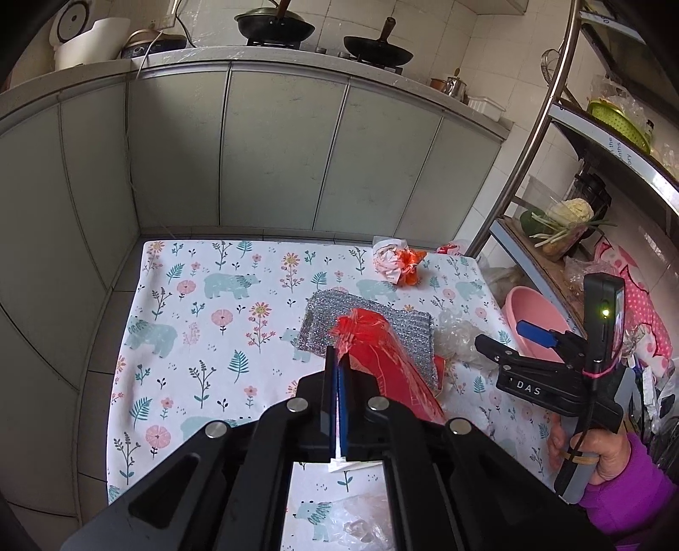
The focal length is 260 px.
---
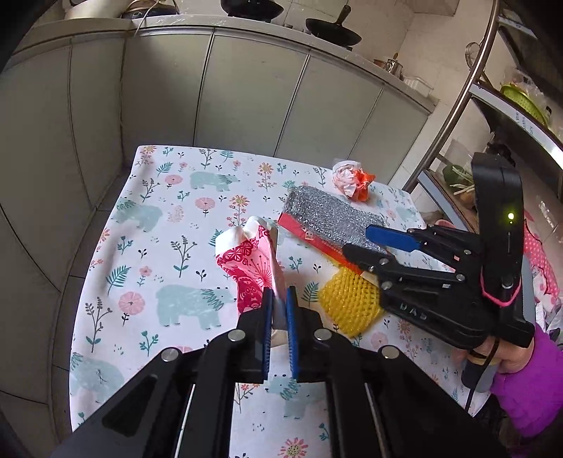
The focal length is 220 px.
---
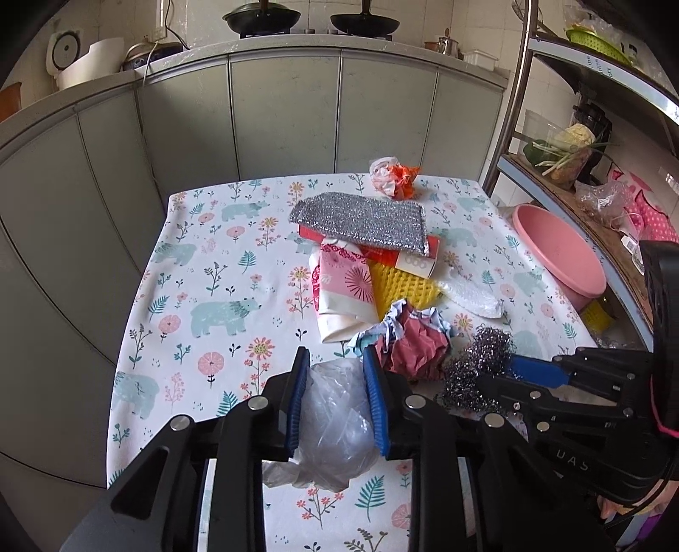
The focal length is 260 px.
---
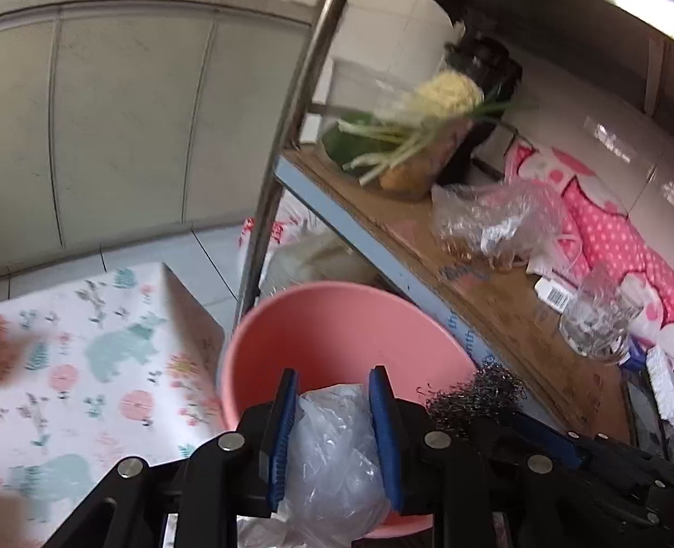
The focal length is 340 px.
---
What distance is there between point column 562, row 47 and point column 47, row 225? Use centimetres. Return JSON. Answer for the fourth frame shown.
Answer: {"result_cm": 127.5}
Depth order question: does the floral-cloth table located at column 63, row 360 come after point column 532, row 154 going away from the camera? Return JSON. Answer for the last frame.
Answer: {"result": false}
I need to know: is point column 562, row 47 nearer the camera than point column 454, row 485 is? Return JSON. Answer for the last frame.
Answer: {"result": false}
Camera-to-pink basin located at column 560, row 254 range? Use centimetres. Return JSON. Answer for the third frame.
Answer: {"result_cm": 40.6}
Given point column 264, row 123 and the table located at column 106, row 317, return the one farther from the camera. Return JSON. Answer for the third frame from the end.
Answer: {"result": "point column 264, row 123"}
